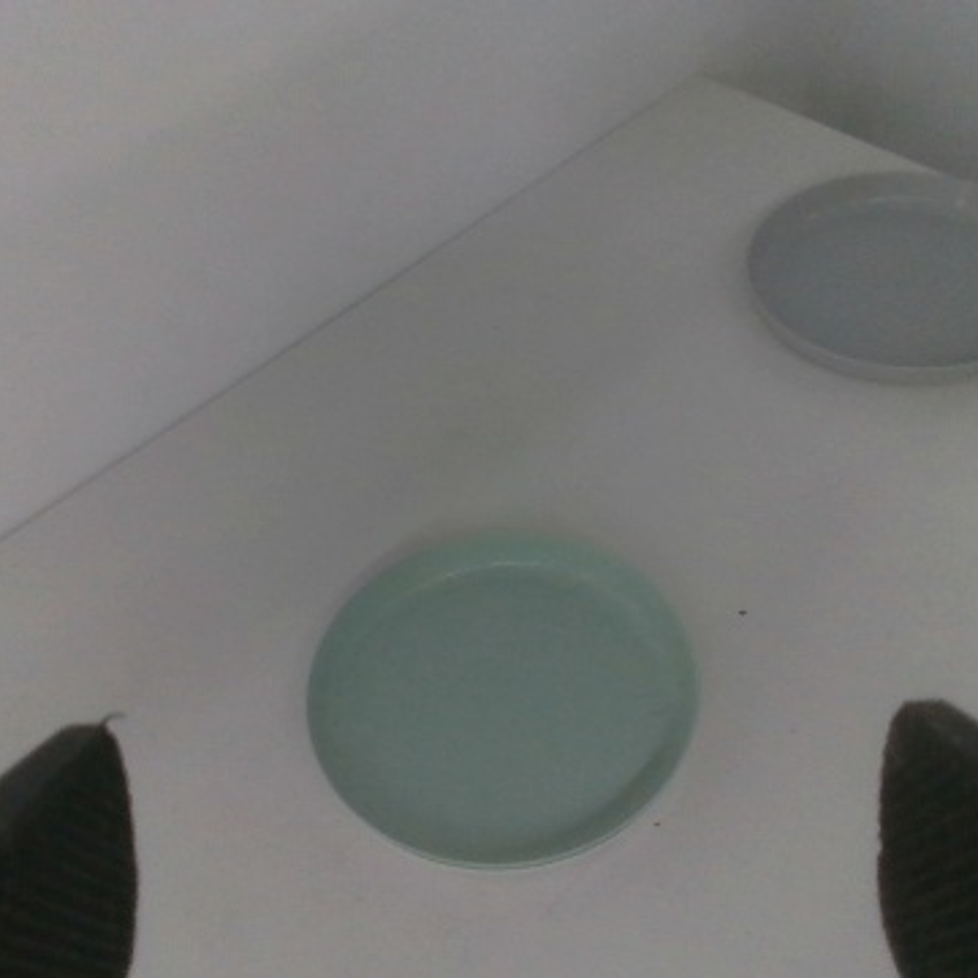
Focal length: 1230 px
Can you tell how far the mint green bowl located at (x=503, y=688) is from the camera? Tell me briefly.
Approximately 60.5 cm.

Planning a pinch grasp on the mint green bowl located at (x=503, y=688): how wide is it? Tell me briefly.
Best guess: 18.7 cm.

